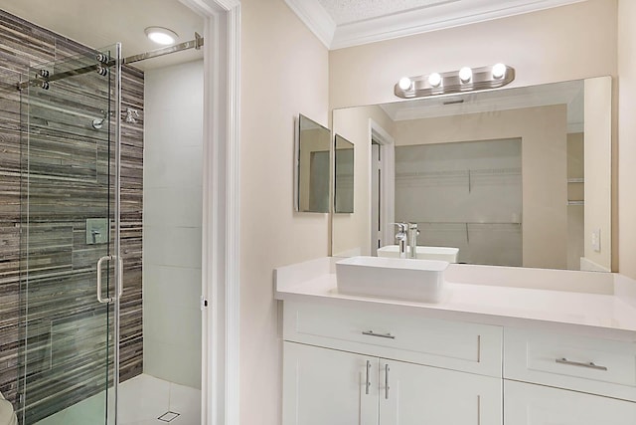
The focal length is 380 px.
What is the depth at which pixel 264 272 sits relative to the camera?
1.78 m

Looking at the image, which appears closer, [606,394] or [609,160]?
[606,394]

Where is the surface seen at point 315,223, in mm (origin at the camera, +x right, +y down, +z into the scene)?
(-15, 65, 2264)

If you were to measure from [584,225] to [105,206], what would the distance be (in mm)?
2254

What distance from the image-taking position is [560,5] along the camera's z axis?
6.33 feet

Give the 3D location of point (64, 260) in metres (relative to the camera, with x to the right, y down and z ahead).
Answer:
(-1.15, 0.22, 1.74)

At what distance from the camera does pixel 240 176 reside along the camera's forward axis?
1.59 m

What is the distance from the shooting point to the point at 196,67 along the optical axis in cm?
252

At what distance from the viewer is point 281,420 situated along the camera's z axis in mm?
1895

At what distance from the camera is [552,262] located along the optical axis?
6.39 ft

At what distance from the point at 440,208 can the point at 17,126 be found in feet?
7.49

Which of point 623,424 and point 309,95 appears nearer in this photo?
point 623,424

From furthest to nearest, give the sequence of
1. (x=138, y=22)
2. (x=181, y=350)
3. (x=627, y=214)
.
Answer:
(x=181, y=350)
(x=138, y=22)
(x=627, y=214)

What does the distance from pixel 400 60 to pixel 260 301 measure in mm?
1601

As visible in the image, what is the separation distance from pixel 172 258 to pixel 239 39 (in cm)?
158

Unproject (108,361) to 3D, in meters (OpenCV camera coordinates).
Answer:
(-0.94, 0.67, 1.72)

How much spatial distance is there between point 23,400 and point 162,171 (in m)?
1.48

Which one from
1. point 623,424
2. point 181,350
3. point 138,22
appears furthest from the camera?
point 181,350

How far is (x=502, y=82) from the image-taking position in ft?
6.68

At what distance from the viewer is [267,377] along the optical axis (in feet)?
5.98

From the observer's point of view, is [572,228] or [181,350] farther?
[181,350]

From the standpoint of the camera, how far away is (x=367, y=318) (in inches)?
67.5

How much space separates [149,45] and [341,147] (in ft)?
4.50
